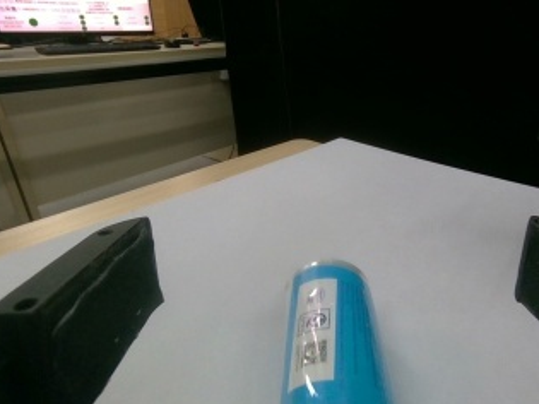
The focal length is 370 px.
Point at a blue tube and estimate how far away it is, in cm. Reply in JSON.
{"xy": [336, 380], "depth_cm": 17.1}
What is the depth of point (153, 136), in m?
1.628
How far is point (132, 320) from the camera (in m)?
0.074
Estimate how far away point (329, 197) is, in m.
0.472
